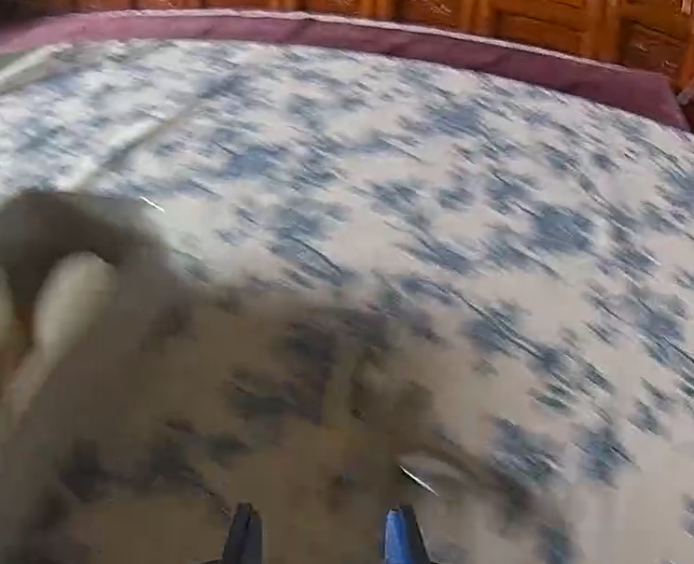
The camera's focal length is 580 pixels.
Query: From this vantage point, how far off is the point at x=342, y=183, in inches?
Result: 16.0
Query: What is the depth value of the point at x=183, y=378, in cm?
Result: 26.8
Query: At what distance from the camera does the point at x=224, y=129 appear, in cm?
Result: 47.7
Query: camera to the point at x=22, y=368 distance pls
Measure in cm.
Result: 26.0
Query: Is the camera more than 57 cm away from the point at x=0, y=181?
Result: No
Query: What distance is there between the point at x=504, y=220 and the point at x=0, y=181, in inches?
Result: 16.0
